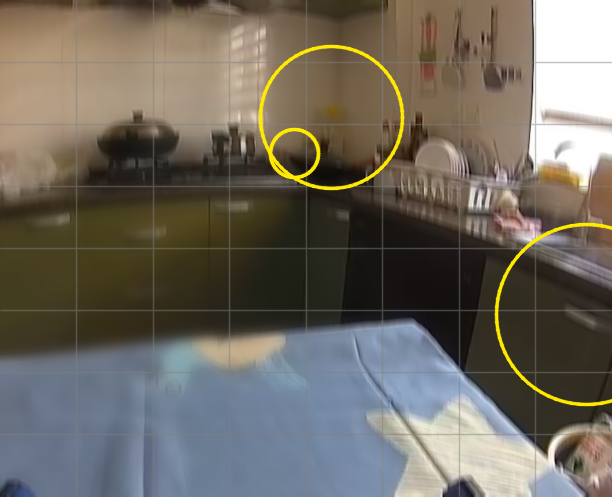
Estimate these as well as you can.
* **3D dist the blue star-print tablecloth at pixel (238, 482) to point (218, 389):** 153 mm
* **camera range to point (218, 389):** 518 mm
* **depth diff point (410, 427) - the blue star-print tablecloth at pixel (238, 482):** 102 mm
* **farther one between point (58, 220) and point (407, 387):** Point (58, 220)
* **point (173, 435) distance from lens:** 430 mm
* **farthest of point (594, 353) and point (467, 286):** Point (467, 286)
